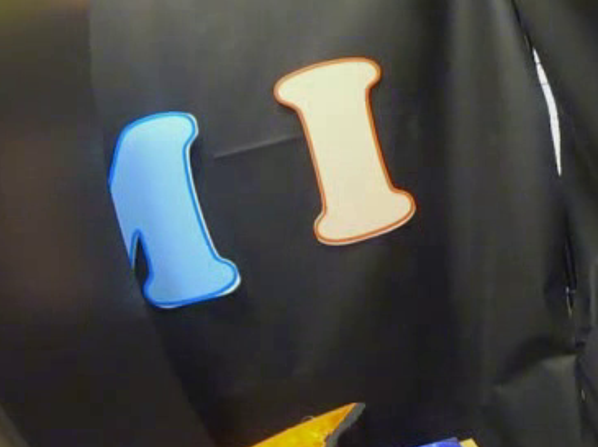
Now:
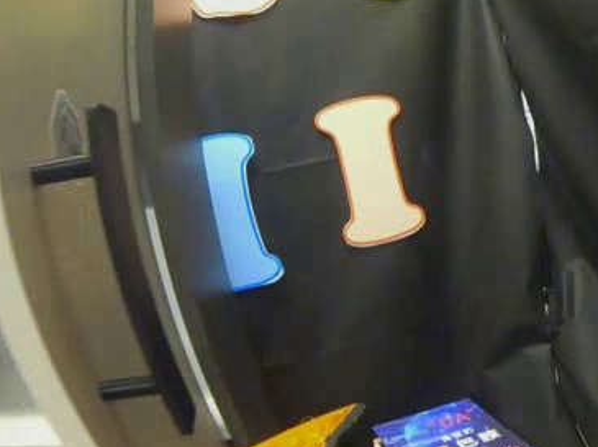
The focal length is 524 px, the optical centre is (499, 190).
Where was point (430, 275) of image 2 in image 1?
[426, 276]
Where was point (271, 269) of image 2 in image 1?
[224, 276]
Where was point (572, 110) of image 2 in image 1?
[590, 62]
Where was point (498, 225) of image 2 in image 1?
[507, 213]
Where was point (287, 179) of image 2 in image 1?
[242, 164]
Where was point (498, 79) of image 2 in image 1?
[504, 32]
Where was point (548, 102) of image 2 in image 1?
[560, 54]
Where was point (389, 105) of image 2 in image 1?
[366, 70]
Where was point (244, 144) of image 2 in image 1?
[187, 125]
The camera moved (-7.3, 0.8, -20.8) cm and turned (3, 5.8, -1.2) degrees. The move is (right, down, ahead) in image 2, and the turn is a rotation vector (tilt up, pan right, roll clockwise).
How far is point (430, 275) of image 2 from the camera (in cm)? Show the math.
In image 1: (426, 276)
Lens distortion: too large to triangulate
Depth by eye ≈ 105.0 cm
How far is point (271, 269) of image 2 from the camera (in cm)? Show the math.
In image 1: (224, 276)
Lens distortion: too large to triangulate
Depth by eye ≈ 83.1 cm
